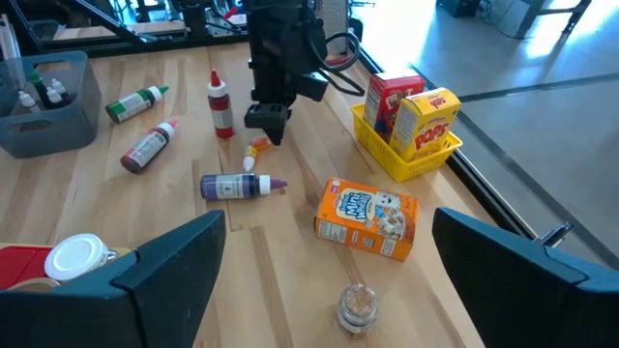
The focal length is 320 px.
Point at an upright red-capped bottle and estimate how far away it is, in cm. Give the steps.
Position in the image: (220, 101)
Edges: (214, 69), (224, 138)
Span in the image = √((224 - 214)² + (138 - 69)²) = 70 px
Real span ≈ 11.8 cm
Distance = focal length · real span / span in the image = 320 · 11.8 / 70 = 53.9 cm
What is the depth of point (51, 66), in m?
0.592
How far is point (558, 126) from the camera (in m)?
2.004
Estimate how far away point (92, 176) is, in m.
0.480
